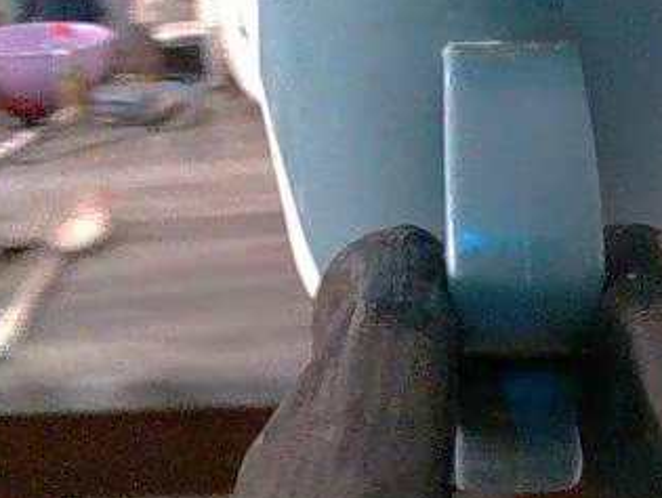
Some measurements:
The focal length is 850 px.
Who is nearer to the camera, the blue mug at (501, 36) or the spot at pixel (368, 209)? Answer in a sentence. The blue mug at (501, 36) is closest.
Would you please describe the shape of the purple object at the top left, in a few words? Round and bowl-shaped
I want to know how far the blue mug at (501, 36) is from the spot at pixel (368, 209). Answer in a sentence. My estimate is 1.4 inches.
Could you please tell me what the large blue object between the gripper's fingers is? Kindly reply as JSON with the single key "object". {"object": "mug"}
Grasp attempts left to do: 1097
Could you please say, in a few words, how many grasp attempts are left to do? 1097 grasp attempts
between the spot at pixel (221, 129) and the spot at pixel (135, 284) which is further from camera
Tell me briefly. The spot at pixel (221, 129), by depth.
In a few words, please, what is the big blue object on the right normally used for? Holding drinks
